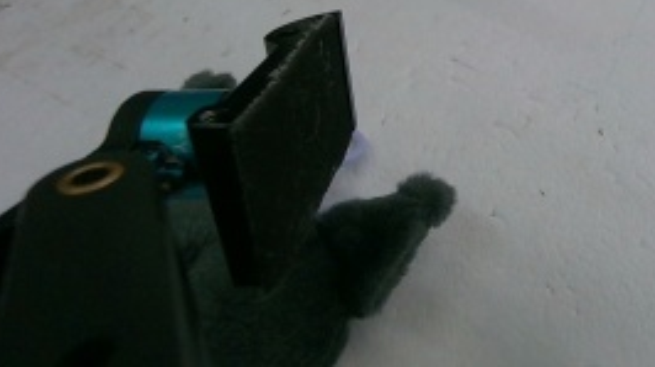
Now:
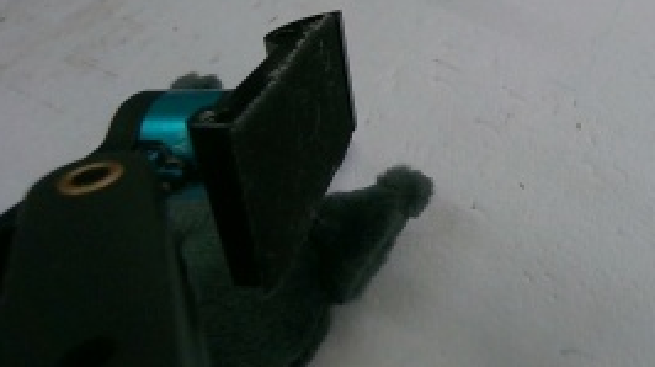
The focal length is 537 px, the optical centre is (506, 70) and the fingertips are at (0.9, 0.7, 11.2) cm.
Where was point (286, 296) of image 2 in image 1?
[304, 310]
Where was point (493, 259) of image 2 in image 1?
[514, 270]
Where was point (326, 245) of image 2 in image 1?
[345, 255]
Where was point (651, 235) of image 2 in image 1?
out of view
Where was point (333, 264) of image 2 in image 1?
[354, 276]
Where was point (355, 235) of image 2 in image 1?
[376, 245]
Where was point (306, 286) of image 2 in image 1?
[326, 300]
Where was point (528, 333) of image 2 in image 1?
[550, 349]
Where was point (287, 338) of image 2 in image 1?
[306, 355]
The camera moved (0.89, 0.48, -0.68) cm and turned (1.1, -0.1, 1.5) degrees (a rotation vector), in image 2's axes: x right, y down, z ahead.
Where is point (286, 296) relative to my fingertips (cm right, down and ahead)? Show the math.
Same point in image 1: (304, 310)
Lens distortion: small
With the camera's turn undone = (304, 310) rotated by (-1.1, 0.1, -1.5) degrees = (310, 328)
Shift in y = 328 - 296 = 32 px
Pixels from centre = 328 - 70 = 258 px
Depth = (focal length * move down - pixels from centre * move ahead) / shift = (537 * 0.48 - 258 * (-0.68)) / 32 = (257.76 - (-175.44)) / 32 = 433.2 / 32 = 13.5 cm
Right of the camera = (x - centre x) * depth / focal length = (286 - 506) * 13.5 / 537 = -5.5 cm
Down from the camera = (y - centre y) * depth / focal length = (296 - 70) * 13.5 / 537 = 5.7 cm
Offset = (right, down, depth) - fingertips = (-5.5, 5.7, 13.5) - (0.9, 0.7, 11.2) = (-6.4, 5.0, 2.3) cm
Between the fingers? no
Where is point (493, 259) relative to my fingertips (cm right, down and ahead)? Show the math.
Same point in image 1: (514, 270)
Lens distortion: small
With the camera's turn undone = (514, 270) rotated by (-1.1, 0.1, -1.5) degrees = (520, 282)
Shift in x = 520 - 493 = 27 px
Pixels from centre = 520 - 506 = 14 px
Depth = (focal length * move right - pixels from centre * move ahead) / shift = (537 * 0.89 - 14 * (-0.68)) / 27 = (477.93 - (-9.52)) / 27 = 487.45 / 27 = 18.1 cm
Right of the camera = (x - centre x) * depth / focal length = (493 - 506) * 18.1 / 537 = -0.4 cm
Down from the camera = (y - centre y) * depth / focal length = (259 - 70) * 18.1 / 537 = 6.4 cm
Offset = (right, down, depth) - fingertips = (-0.4, 6.4, 18.1) - (0.9, 0.7, 11.2) = (-1.3, 5.7, 6.9) cm
Between the fingers? no
